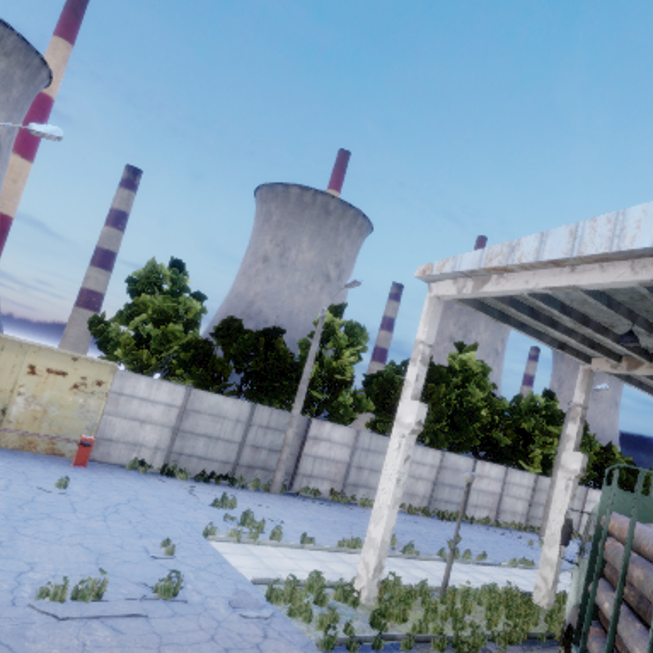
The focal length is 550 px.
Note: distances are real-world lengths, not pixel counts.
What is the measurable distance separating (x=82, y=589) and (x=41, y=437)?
1213 cm

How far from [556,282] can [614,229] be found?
158 centimetres

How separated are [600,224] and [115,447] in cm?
1984

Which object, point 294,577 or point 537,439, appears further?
point 537,439

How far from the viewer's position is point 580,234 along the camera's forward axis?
9.92 meters

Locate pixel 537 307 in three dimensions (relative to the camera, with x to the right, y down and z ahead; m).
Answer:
(5.63, -0.46, 13.89)

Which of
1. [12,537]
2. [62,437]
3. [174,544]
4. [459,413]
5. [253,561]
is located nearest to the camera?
[12,537]

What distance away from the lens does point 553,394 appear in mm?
40622

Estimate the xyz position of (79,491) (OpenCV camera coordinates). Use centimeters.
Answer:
(-723, 500, 1692)

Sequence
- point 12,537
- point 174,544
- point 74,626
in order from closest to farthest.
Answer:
point 74,626 → point 12,537 → point 174,544

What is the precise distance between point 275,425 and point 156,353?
30.6 feet

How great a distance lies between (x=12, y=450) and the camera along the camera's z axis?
68.1 ft

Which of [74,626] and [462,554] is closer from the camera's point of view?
[74,626]

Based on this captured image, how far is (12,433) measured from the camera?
21.0m

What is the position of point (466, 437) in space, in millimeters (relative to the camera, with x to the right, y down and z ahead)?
(9455, 7468, 35127)

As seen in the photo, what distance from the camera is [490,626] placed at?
40.6ft

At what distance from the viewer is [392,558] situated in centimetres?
1759

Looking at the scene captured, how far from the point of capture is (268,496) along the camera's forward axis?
2378 centimetres

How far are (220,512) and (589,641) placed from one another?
14.1 metres

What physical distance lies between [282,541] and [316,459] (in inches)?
417

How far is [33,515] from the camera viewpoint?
13.5 m

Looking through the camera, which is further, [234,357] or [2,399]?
[234,357]

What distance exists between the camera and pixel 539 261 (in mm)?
10616
